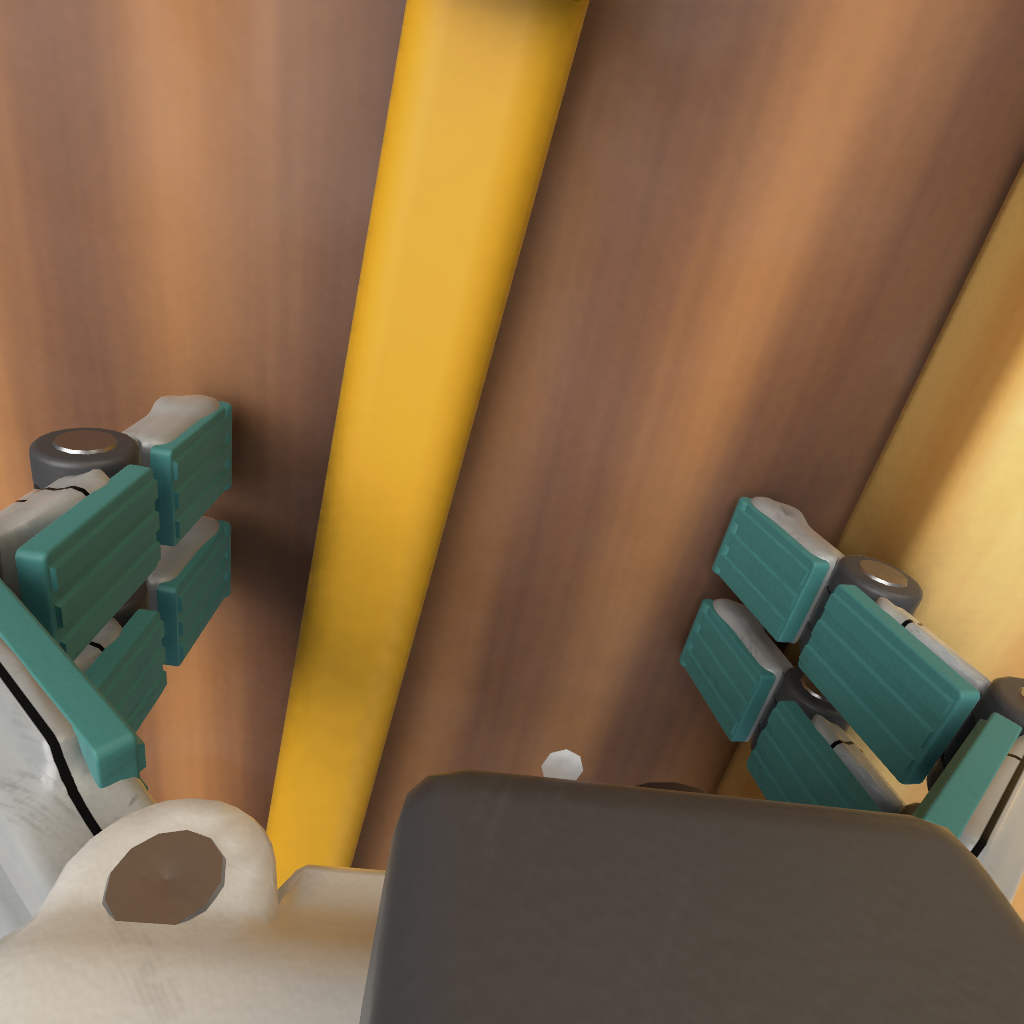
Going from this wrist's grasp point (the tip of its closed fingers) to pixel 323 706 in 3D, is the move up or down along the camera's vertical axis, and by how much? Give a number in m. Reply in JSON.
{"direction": "down", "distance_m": 0.038}

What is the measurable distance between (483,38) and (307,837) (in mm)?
182

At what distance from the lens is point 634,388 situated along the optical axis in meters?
0.14

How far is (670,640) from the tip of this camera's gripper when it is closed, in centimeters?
5.3

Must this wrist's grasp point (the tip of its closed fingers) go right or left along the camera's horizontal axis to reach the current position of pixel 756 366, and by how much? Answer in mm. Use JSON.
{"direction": "right", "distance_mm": 54}

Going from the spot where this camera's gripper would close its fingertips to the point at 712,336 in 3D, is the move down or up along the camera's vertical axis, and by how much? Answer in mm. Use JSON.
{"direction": "up", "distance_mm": 43}

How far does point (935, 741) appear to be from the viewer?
0.10m

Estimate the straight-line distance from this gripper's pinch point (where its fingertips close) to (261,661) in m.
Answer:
0.07

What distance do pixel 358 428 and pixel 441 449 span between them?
0.052ft

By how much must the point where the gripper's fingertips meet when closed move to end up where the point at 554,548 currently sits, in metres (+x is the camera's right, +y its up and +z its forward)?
(0.014, -0.001, 0.004)

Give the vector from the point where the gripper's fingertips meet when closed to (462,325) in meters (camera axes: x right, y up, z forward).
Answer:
(-0.004, 0.040, -0.039)

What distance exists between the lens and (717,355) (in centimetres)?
13.1

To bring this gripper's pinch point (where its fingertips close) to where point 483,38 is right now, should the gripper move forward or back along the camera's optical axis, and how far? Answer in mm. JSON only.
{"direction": "back", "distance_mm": 58}

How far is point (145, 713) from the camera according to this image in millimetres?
114

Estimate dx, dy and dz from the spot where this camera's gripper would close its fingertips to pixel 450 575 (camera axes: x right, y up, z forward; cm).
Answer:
(-1.1, -0.8, 0.8)

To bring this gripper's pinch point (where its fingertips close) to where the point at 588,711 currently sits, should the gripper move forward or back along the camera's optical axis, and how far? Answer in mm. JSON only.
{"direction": "forward", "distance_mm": 28}

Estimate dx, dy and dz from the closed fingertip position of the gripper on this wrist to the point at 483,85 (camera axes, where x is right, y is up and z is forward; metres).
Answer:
(0.000, 0.070, -0.056)

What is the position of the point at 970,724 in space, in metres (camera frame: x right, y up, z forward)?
(0.067, -0.031, 0.095)

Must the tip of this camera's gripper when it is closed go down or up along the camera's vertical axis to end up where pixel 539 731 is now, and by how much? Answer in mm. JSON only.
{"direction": "down", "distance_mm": 54}
